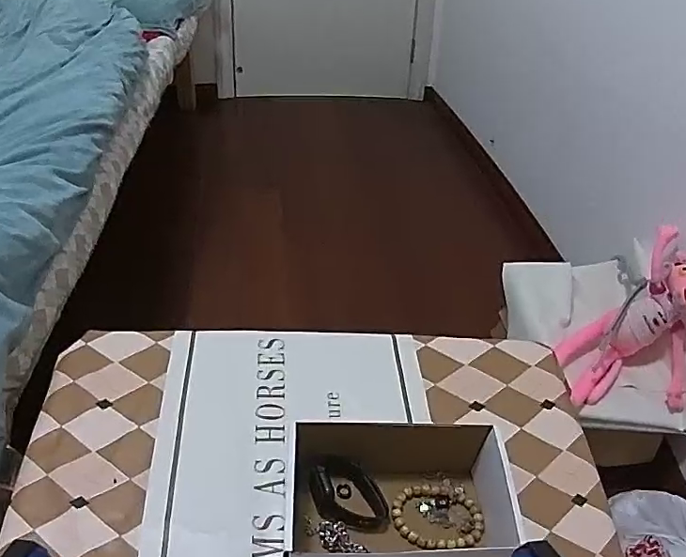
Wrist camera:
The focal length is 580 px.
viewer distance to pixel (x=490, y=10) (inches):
72.6
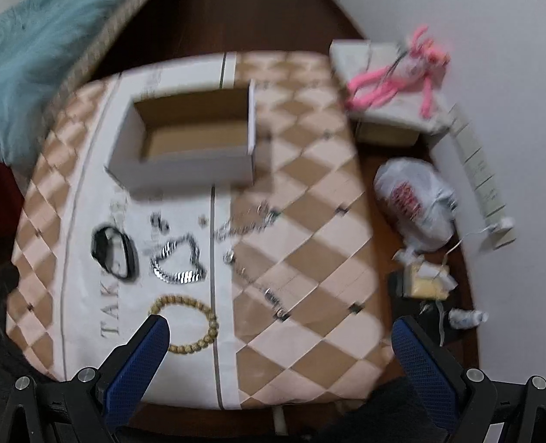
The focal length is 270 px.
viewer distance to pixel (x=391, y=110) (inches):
28.8
